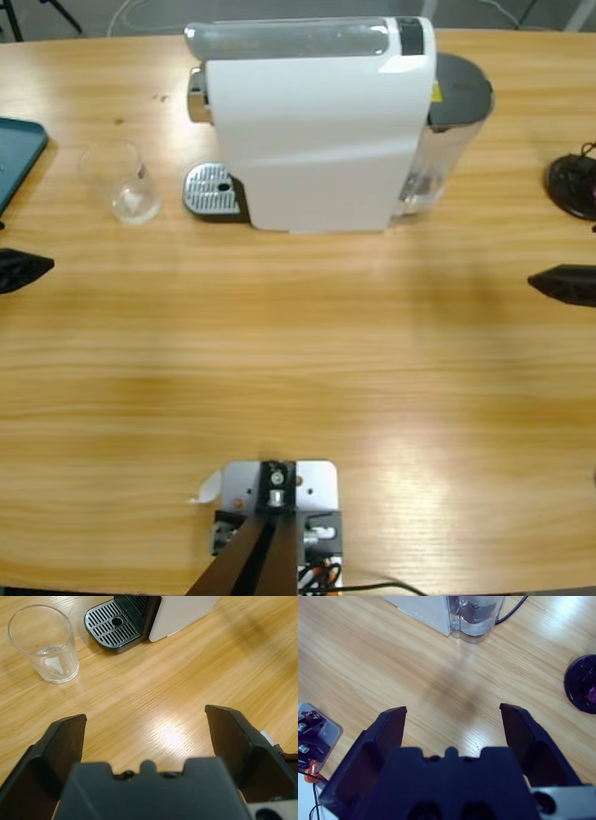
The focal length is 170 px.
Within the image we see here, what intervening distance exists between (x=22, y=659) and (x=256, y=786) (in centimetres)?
33.8

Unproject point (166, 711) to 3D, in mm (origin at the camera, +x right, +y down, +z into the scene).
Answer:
(32, 6, 309)

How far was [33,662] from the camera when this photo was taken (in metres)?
0.215

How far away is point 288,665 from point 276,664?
0.045 meters

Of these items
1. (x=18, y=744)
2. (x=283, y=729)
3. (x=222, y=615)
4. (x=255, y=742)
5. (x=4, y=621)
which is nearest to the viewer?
(x=255, y=742)

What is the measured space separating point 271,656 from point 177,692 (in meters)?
0.279

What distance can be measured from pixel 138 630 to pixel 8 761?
29.1 cm

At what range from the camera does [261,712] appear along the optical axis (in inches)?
14.48

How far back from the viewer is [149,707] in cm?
30.2

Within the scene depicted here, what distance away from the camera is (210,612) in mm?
409

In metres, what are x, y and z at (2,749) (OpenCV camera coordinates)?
(-0.209, 0.058, 0.223)

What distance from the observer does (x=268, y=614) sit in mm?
467

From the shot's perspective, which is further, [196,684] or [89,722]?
[196,684]

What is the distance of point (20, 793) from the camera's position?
58mm

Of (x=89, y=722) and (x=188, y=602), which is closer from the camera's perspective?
(x=89, y=722)

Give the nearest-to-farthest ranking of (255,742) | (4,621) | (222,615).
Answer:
(255,742) → (4,621) → (222,615)

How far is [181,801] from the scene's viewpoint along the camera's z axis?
0.146 feet

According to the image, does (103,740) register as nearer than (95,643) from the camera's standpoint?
Yes

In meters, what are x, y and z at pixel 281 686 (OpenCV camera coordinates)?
(0.314, -0.049, 0.406)

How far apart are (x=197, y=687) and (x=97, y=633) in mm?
207

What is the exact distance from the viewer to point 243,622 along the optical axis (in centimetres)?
43.1

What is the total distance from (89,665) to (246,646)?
0.357m

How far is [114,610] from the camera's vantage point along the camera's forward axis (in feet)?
1.018
